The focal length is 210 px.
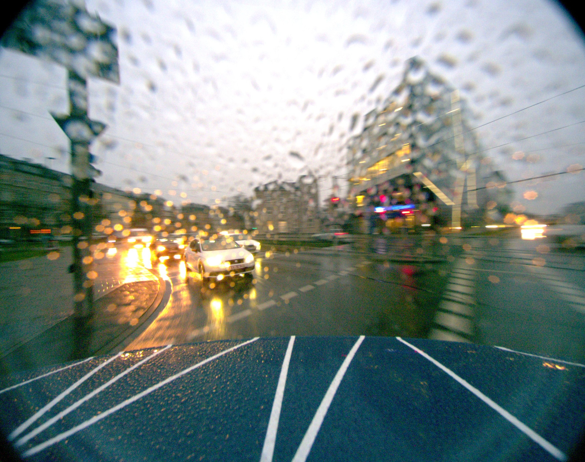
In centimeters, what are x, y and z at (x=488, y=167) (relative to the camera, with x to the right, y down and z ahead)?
(6182, -2087, 6534)

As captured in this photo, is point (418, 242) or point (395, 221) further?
point (395, 221)

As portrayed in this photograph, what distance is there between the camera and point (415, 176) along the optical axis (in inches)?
1000

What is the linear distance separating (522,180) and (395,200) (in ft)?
71.3

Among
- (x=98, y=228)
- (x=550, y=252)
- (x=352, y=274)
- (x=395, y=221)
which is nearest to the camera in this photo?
(x=352, y=274)

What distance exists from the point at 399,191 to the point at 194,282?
41.0 m

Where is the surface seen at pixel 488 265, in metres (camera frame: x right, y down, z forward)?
(7.26, 1.19, 7.64)

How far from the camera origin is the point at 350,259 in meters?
10.2

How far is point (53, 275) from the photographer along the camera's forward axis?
8527 mm

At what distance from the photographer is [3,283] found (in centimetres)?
713

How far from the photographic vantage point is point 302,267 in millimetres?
8952

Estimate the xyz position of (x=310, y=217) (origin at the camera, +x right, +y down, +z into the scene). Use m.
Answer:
(4.60, -4.31, 54.79)

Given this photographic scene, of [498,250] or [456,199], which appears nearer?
[498,250]

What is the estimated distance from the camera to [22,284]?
6.96 metres

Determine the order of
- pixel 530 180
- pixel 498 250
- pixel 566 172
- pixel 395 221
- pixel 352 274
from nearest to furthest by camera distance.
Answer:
pixel 352 274, pixel 498 250, pixel 566 172, pixel 530 180, pixel 395 221

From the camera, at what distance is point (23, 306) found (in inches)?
193

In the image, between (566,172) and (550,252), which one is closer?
(550,252)

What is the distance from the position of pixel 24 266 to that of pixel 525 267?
910 inches

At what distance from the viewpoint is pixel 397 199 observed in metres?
45.2

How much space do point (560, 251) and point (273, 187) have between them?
2002 inches

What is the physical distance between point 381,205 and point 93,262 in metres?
43.2

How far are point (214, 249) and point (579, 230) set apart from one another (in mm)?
18740

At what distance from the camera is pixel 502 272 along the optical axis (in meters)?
6.53
